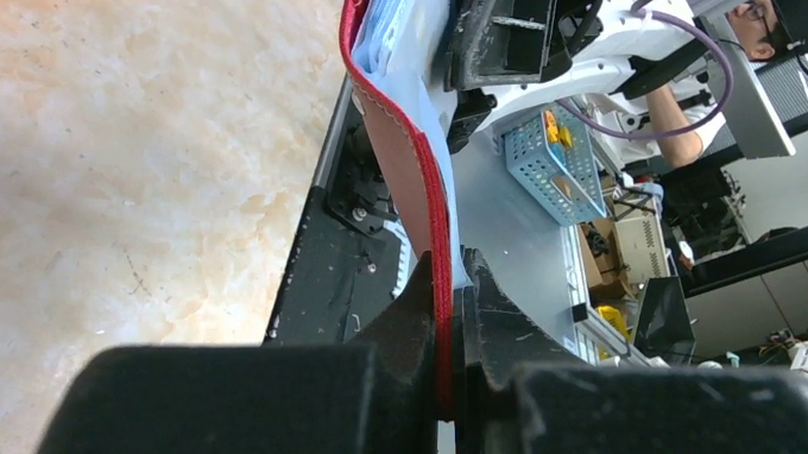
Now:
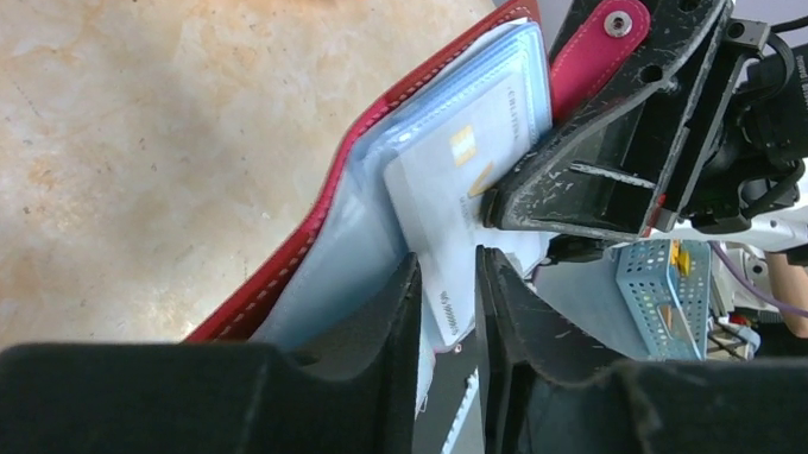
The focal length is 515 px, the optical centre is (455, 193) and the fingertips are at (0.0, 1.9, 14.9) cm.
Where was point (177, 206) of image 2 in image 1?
[26, 219]
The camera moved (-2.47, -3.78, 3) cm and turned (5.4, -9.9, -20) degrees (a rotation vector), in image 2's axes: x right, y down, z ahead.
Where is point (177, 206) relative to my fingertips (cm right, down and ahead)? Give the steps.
In image 1: (26, 219)
Lens distortion: small
Corrected for the turn = (26, 219) rotated by (-5.4, 9.9, 20) degrees = (165, 144)
Disparity in y = 144 - 206 = -62 px
Pixels from centre = 144 - 193 = -49 px
Depth = (focal length * move down - pixels from centre * move ahead) / disparity = (515 * (-3.78) - (-49) * 3) / (-62) = (-1946.7 - (-147)) / (-62) = -1799.7 / (-62) = 29.0 cm
Right of the camera = (x - centre x) * depth / focal length = (177 - 455) * 29.0 / 515 = -15.7 cm
Down from the camera = (y - centre y) * depth / focal length = (206 - 193) * 29.0 / 515 = 0.7 cm
Offset = (right, down, depth) - fingertips = (-15.7, 0.7, 29.0) - (0.0, 1.9, 14.9) = (-15.7, -1.2, 14.1) cm
Between the fingers? no
